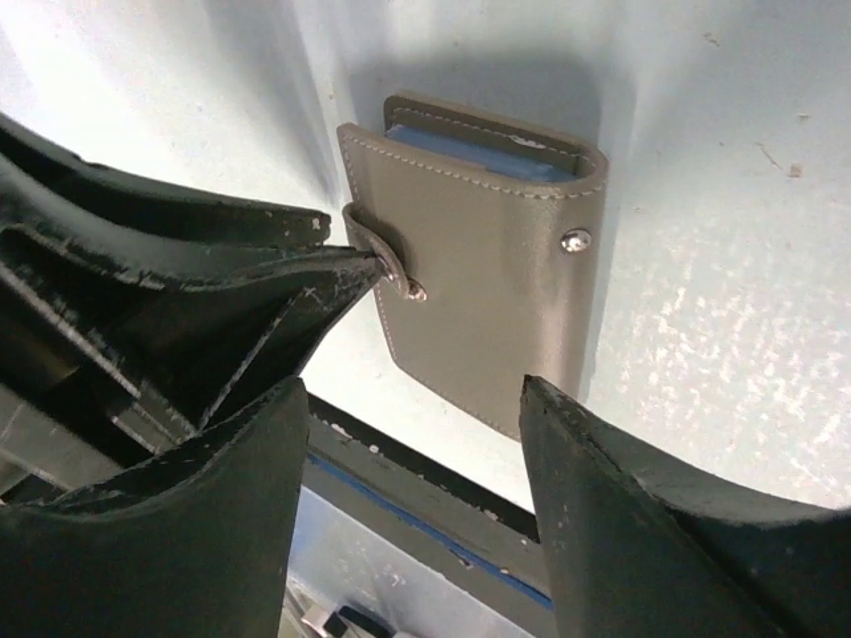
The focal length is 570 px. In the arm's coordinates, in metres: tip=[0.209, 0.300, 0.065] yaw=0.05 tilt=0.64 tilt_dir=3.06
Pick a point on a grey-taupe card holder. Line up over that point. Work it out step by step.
Grey-taupe card holder: at (479, 233)
Going straight down, the gripper lands at: (485, 310)
Error right in the image ≈ -0.003 m
Error up in the image ≈ 0.028 m
Image right, in the arm's axes = (cos(yaw), sin(yaw)) = (cos(0.05), sin(0.05)) = (0.999, 0.050)
Image up, in the arm's axes = (-sin(yaw), cos(yaw)) = (-0.050, 0.999)
Move = error right × image right + error up × image up = -0.003 × (0.999, 0.050) + 0.028 × (-0.050, 0.999) = (-0.004, 0.028) m
New position = tip + move = (0.209, 0.300) + (-0.004, 0.028) = (0.205, 0.328) m
Length of the move = √((-0.004)² + 0.028²) = 0.028 m
Lined up already (within 0.02 m)? 0.028 ≥ 0.02, so no
